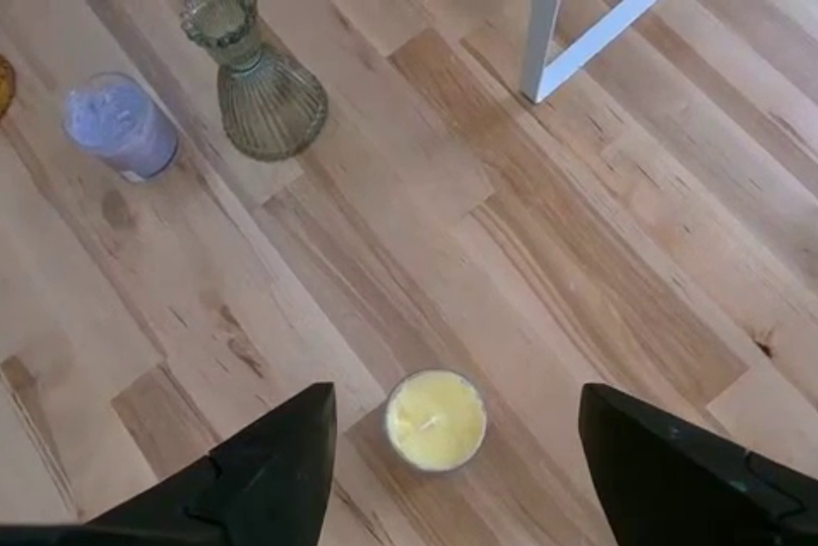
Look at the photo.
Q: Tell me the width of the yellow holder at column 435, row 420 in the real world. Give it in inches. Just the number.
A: 2.0
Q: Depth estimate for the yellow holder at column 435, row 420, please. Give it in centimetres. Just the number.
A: 27.7
